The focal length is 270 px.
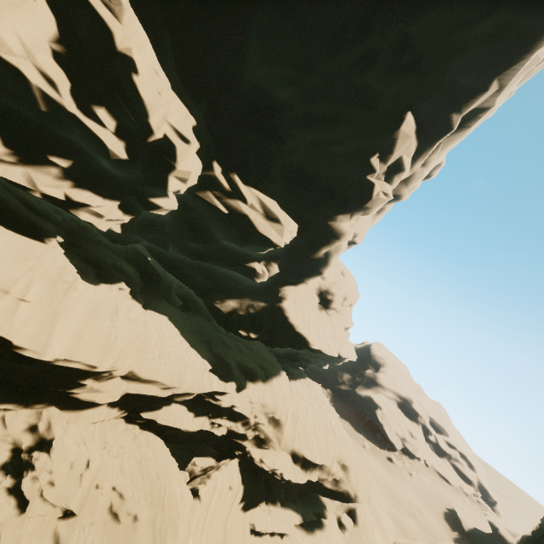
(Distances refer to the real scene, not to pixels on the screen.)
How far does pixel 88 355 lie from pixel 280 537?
66.0 feet

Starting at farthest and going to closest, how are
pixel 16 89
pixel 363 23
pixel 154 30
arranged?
1. pixel 363 23
2. pixel 154 30
3. pixel 16 89

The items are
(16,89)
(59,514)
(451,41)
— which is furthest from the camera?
(451,41)

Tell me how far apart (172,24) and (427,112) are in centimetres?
1592

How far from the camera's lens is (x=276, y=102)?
16.1 metres

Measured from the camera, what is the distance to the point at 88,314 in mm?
11453

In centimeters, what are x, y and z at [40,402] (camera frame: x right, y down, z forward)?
(-940, 530, 1104)

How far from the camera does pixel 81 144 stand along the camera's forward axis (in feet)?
32.0

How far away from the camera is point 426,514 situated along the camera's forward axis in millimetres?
41625

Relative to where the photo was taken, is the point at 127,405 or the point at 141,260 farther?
the point at 141,260

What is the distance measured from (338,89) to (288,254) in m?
11.7

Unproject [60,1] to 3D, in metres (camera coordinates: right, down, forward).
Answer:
(-5.93, -7.60, 7.64)

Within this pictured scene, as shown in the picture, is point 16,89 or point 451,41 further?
point 451,41

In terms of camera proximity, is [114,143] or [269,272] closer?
[114,143]

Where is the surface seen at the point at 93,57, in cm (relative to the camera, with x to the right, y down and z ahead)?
(-523, -630, 798)

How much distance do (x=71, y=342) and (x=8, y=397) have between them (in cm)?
359

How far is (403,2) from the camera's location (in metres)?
13.4

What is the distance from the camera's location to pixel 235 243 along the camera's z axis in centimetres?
1756

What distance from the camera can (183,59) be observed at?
12.8 metres

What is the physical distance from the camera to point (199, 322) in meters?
25.0

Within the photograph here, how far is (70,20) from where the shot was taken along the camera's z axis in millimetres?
7852

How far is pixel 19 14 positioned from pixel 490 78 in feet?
75.7

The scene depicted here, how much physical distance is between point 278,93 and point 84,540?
70.1 feet
